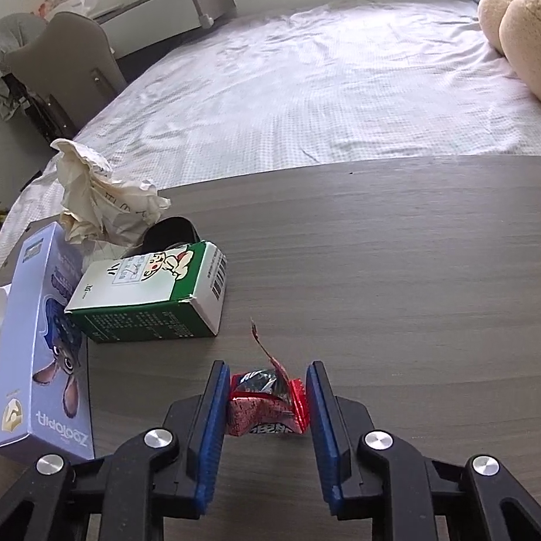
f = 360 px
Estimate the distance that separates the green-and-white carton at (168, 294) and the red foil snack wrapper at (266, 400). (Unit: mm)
About 68 millimeters

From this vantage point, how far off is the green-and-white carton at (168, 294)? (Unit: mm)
About 152 millimeters

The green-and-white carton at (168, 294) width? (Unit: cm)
About 4.2 centimeters

